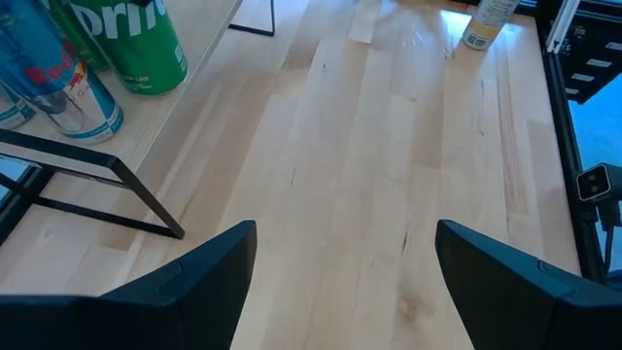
Compared with the fingertips, the green can at pixel column 128, row 24 sits off to the side by 0.156 meters left.
Looking down the gripper's axis, the fingertips are behind the green can at pixel column 128, row 24 by 0.173 meters.
